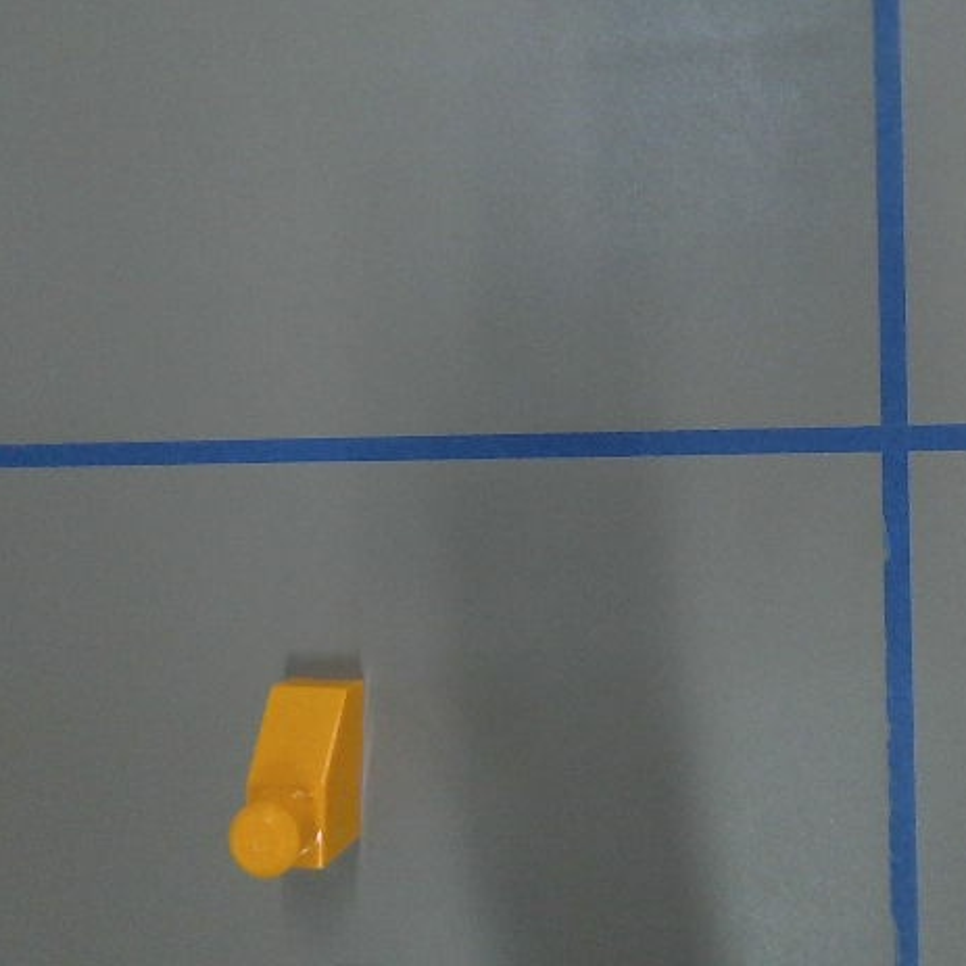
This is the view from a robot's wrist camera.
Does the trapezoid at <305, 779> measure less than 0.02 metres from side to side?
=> no
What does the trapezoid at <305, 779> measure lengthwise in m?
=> 0.072 metres
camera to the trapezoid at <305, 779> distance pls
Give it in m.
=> 0.357 metres
